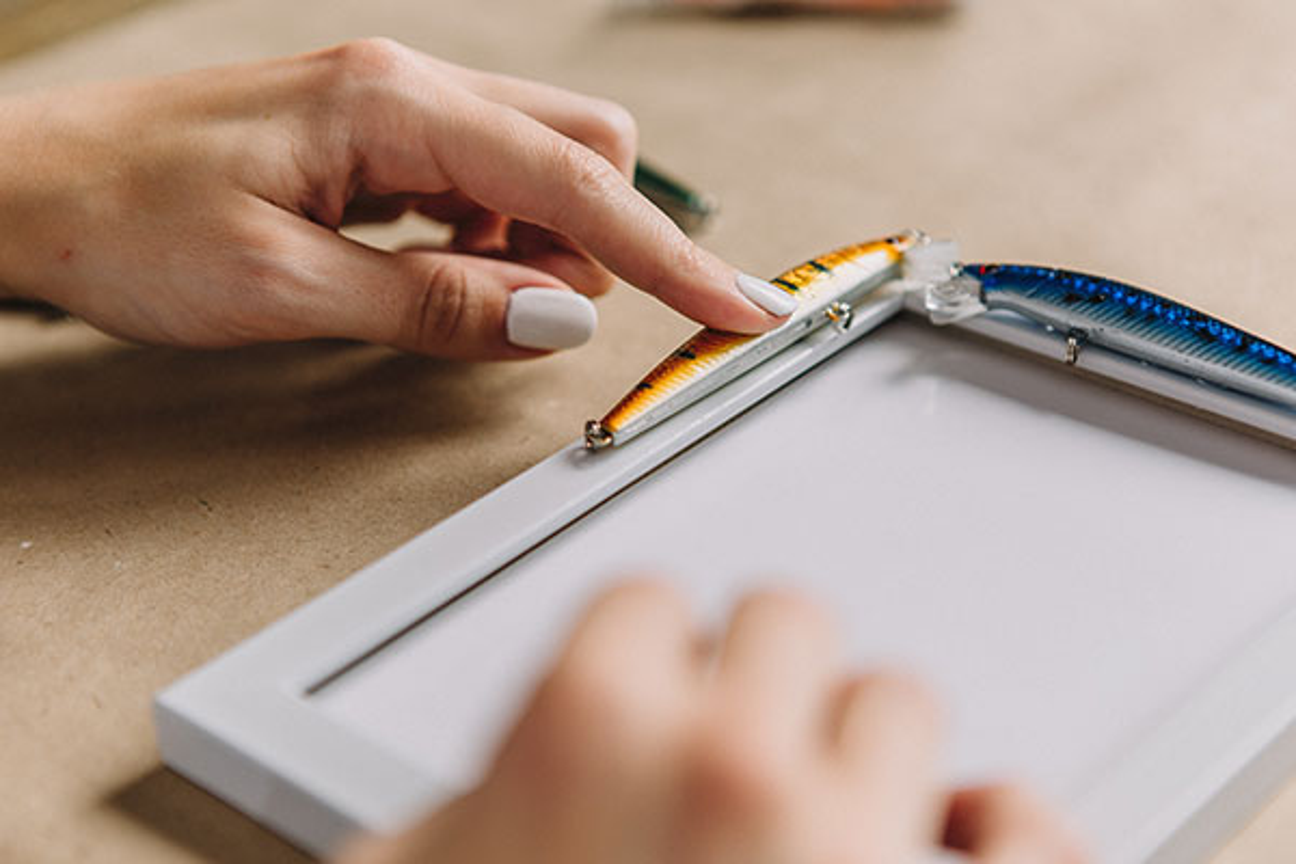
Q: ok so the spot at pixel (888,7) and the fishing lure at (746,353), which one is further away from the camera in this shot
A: the spot at pixel (888,7)
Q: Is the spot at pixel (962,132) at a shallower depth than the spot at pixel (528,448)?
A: no
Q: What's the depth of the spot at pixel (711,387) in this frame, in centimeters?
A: 48.7 centimetres
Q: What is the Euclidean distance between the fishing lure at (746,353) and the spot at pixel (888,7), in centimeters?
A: 26.4 centimetres
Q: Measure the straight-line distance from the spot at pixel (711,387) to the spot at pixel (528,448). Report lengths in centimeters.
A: 4.6 centimetres
